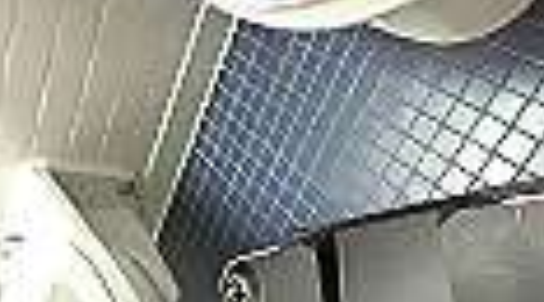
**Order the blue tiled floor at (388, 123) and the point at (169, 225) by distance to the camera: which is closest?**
the blue tiled floor at (388, 123)

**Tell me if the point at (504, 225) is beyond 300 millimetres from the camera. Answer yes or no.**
yes

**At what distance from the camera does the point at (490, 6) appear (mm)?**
579 millimetres

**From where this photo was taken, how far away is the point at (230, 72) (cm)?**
110.7 centimetres

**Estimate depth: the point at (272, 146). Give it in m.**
1.004 metres

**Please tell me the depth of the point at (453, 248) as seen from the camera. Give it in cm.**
46.0 centimetres

